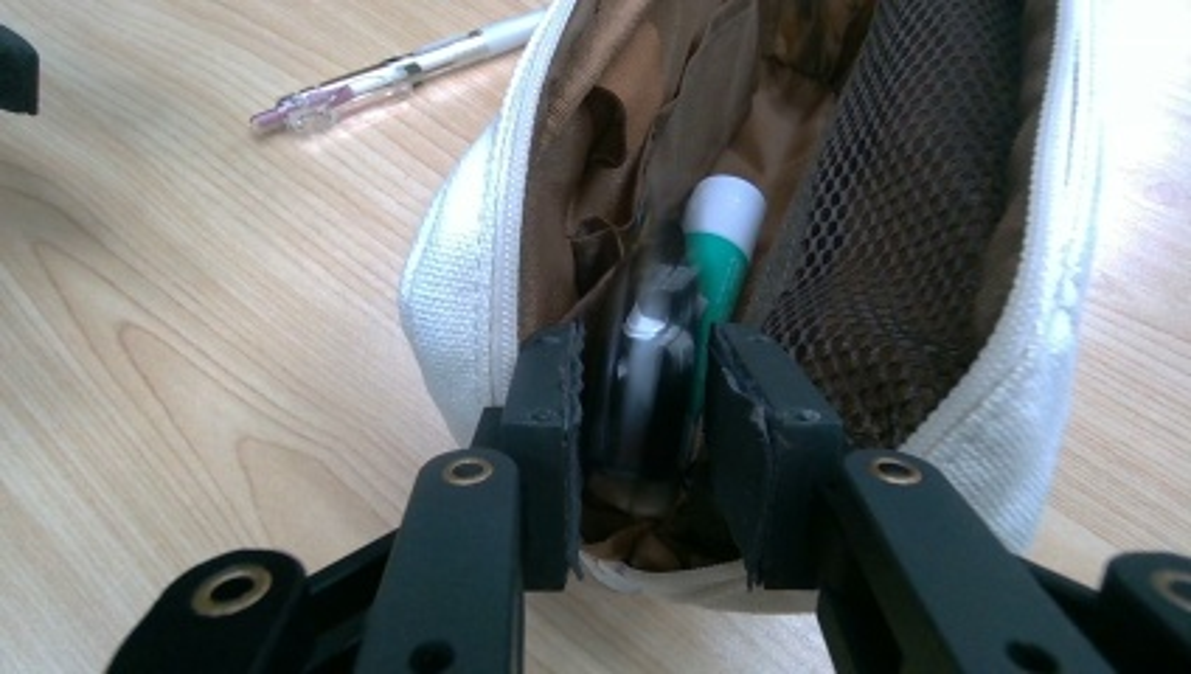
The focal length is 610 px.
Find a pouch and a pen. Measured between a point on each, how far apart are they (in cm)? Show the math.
Pouch: at (900, 110), depth ≈ 13.7 cm
Pen: at (307, 110), depth ≈ 23.0 cm
Difference across the image ≈ 18.1 cm
Depth difference = 23.0 - 13.7 = 9.3 cm
Distance = sqrt(difference across the image^2 + depth difference^2) = sqrt(18.1^2 + 9.3^2) = 20.3 cm
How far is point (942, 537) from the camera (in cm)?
5.6
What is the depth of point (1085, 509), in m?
0.171
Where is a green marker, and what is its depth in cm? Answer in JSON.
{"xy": [726, 206], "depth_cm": 18.5}
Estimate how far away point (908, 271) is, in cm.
11.4
